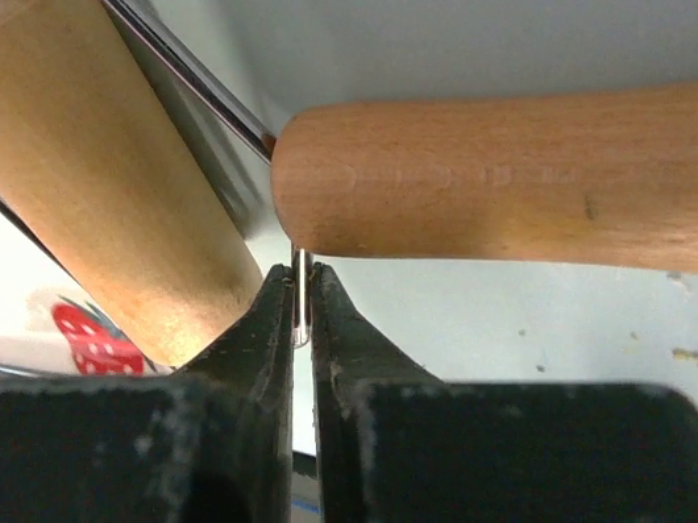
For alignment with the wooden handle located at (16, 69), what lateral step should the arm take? 5.1 centimeters to the left.
